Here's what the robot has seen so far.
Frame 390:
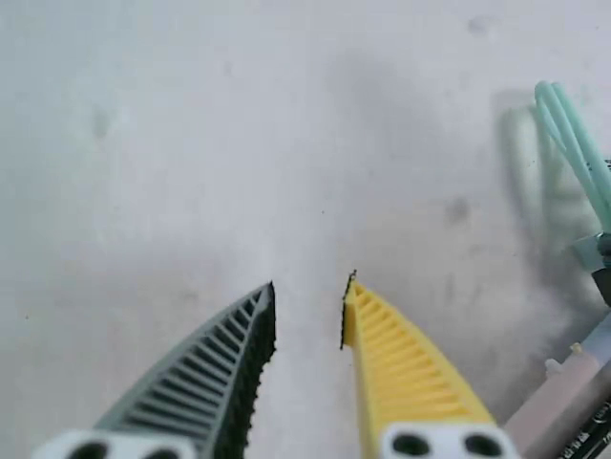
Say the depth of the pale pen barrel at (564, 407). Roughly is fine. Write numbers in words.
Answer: seventeen centimetres
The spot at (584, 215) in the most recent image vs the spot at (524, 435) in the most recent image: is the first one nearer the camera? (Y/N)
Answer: N
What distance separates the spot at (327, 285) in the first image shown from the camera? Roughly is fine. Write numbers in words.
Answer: twenty centimetres
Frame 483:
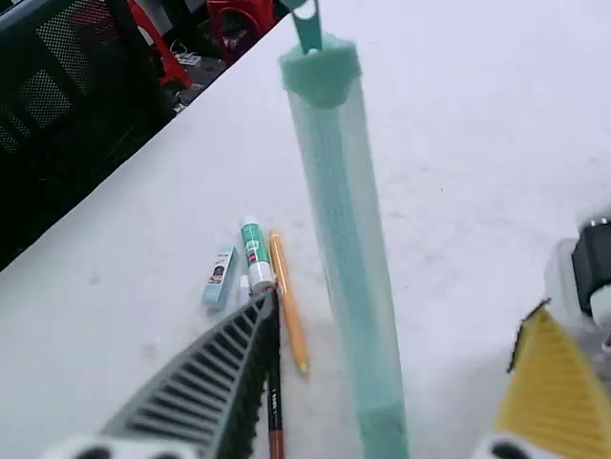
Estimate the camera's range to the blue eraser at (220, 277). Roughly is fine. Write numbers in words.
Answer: thirty-nine centimetres
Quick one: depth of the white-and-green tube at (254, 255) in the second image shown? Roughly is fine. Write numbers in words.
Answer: forty centimetres
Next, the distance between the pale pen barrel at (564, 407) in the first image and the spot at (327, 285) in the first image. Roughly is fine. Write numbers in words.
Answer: eleven centimetres
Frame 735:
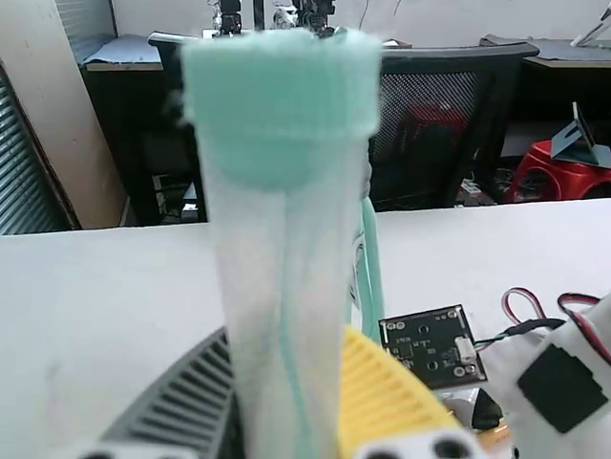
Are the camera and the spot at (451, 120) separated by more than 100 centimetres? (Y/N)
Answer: N
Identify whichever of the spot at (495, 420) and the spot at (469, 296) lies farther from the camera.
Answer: the spot at (469, 296)
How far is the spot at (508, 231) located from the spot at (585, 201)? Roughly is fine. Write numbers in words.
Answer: sixteen centimetres
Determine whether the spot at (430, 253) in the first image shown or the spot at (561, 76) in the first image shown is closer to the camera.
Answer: the spot at (430, 253) in the first image shown
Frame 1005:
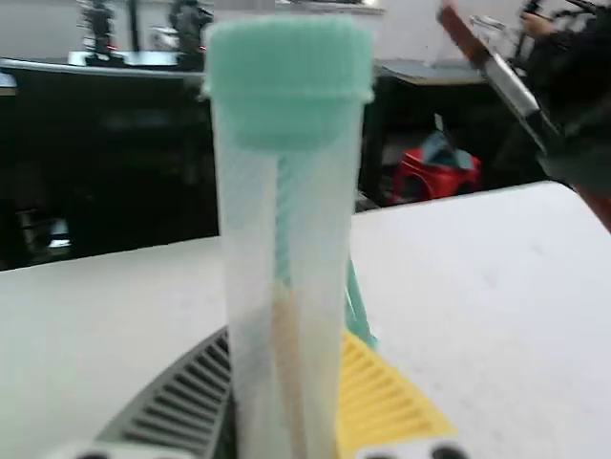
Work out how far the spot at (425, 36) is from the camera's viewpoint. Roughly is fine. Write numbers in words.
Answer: two hundred twenty centimetres
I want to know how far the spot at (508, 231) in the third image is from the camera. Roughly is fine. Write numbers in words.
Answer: fifty-three centimetres
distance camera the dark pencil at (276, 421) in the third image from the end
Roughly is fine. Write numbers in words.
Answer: thirty-one centimetres
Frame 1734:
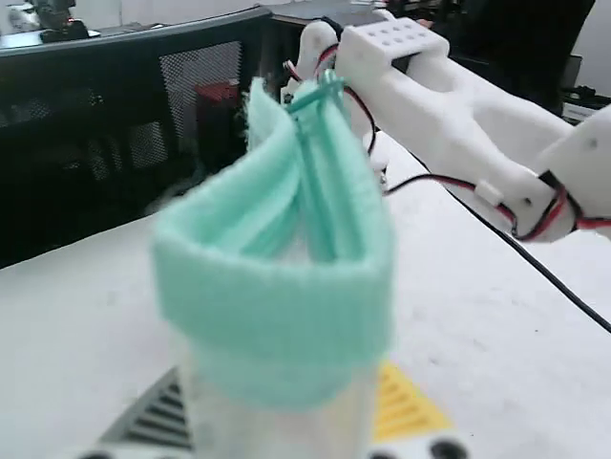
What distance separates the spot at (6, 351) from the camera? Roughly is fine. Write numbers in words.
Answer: thirty-four centimetres
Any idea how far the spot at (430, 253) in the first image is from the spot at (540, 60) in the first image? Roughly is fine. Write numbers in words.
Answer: thirteen centimetres
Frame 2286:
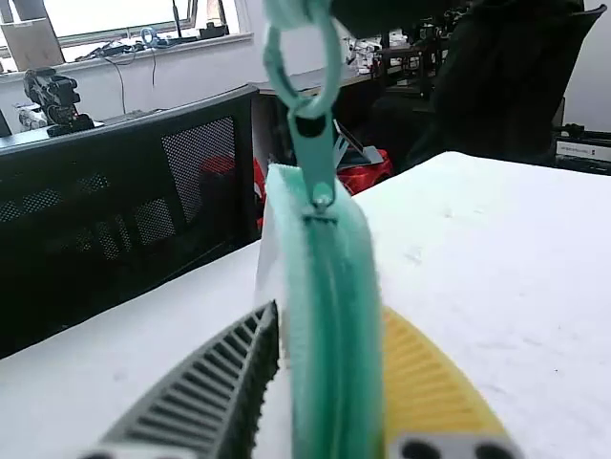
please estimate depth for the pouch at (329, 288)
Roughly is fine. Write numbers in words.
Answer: ten centimetres
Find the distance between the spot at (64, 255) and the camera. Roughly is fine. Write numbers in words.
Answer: fifty-eight centimetres
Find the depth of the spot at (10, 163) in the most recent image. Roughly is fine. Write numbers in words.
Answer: forty-nine centimetres
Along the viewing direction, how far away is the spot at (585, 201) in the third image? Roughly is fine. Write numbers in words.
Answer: sixty centimetres
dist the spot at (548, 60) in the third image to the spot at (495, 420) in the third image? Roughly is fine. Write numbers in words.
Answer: one hundred seventy-five centimetres
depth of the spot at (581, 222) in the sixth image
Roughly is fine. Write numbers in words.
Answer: forty-eight centimetres
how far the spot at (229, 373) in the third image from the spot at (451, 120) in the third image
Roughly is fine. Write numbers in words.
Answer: sixty-one centimetres
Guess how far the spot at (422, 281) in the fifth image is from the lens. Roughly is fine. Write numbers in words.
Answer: thirty-seven centimetres
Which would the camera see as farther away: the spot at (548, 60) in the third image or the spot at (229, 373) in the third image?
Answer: the spot at (548, 60) in the third image
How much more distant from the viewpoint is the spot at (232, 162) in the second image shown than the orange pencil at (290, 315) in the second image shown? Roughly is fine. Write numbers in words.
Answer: sixteen centimetres
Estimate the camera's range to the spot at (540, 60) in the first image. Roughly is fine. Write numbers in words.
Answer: twenty-four centimetres
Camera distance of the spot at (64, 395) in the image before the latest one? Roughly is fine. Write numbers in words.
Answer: thirty centimetres
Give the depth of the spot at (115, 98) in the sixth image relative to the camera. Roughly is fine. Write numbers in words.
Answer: two hundred four centimetres
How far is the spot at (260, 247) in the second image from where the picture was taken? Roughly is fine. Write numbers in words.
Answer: forty-one centimetres
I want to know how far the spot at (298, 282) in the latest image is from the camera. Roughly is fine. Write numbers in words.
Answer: ten centimetres
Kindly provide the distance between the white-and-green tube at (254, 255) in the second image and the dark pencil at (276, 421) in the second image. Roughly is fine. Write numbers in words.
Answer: fifteen centimetres
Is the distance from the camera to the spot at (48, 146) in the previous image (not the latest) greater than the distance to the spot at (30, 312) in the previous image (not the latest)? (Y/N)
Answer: Y
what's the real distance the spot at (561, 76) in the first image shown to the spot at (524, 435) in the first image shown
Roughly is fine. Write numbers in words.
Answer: eighteen centimetres
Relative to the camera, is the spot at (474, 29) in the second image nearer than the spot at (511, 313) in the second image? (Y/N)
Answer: N
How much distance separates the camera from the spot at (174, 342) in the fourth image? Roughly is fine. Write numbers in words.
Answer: thirty-nine centimetres
